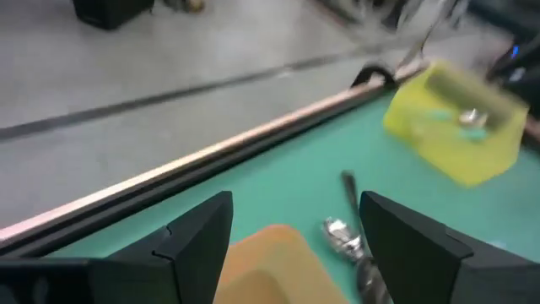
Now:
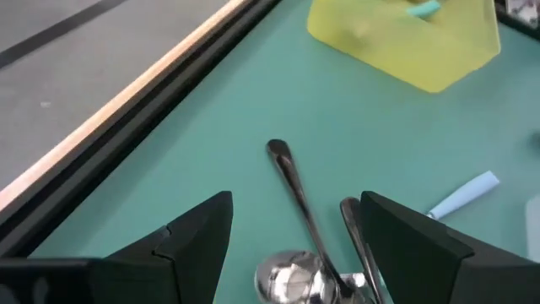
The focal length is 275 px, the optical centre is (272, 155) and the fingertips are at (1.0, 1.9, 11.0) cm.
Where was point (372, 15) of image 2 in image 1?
[427, 124]
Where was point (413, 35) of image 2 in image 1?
[458, 145]
